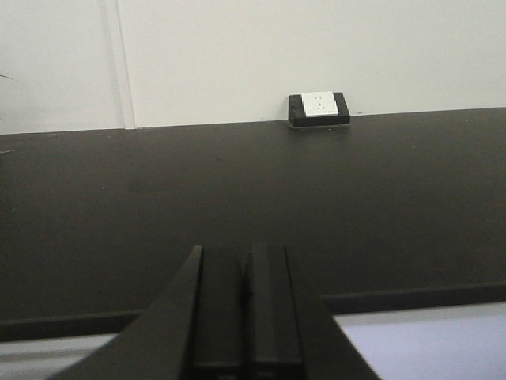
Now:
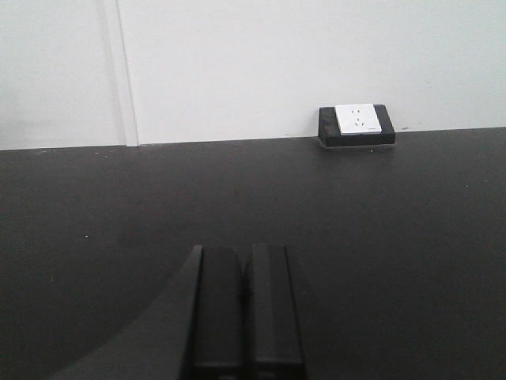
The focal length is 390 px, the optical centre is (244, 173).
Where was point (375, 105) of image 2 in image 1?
[334, 93]
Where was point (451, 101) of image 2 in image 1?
[396, 89]
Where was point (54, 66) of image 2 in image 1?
[63, 61]
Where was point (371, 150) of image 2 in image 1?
[330, 128]
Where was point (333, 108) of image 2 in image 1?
[299, 96]
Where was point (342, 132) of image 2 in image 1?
[307, 115]
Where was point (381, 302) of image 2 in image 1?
[321, 215]
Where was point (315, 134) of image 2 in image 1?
[286, 118]
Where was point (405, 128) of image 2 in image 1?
[360, 112]
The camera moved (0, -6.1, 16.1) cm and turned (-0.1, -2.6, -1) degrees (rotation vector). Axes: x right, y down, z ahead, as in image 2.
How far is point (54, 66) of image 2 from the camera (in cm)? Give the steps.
Same point in image 1: (63, 61)
Lens distortion: small
Without the rotation = (63, 61) rotated by (0.1, 2.6, 1) degrees = (86, 60)
Disparity in x = 86 - 54 = 32 px
Pixels from centre = 86 - 244 = -158 px
Depth = (focal length * move right - pixels from centre * move ahead) / disparity = (390 * 0 - (-158) * 16.1) / 32 = (0 - (-2543.8)) / 32 = 2543.8 / 32 = 79.5 cm
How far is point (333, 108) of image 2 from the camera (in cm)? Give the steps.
Same point in image 1: (299, 96)
Lens distortion: small
Without the rotation = (299, 96) rotated by (0.1, 2.6, 1) degrees = (319, 96)
Disparity in x = 319 - 333 = -14 px
Pixels from centre = 319 - 244 = 75 px
Depth = (focal length * move right - pixels from centre * move ahead) / disparity = (390 * 0 - 75 * 16.1) / (-14) = (0 - 1207.5) / (-14) = -1207.5 / (-14) = 86.2 cm
